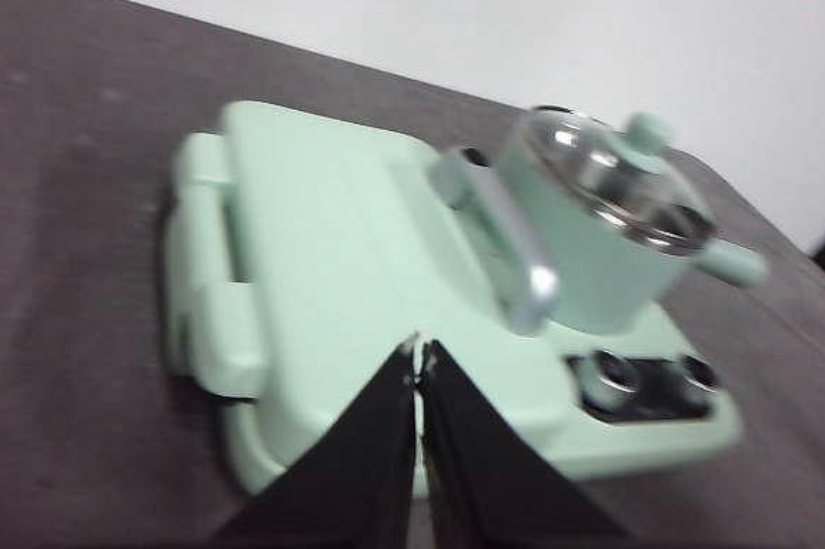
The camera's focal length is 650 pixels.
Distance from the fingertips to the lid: 349 millimeters.
